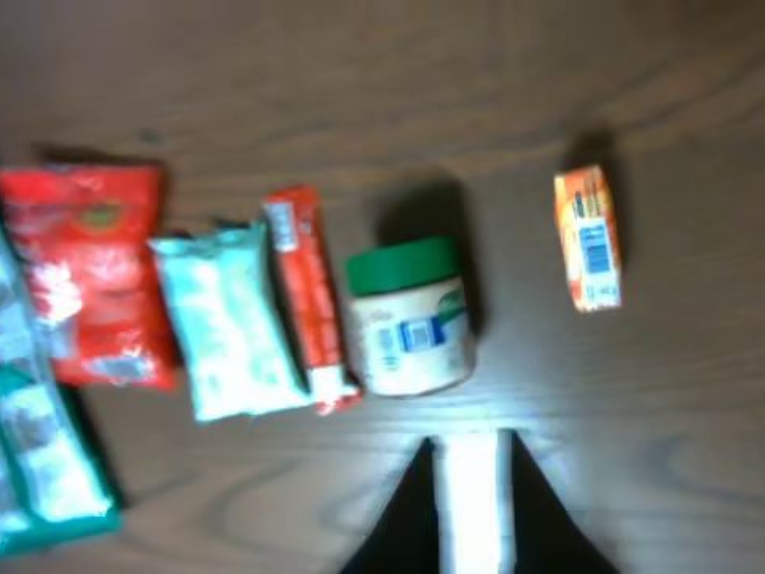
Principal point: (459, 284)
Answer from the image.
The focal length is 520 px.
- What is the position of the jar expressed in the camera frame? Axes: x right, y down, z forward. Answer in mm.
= (-27, 13, 279)
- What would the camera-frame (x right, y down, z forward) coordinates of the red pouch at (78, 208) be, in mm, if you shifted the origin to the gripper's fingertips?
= (-264, -88, 261)
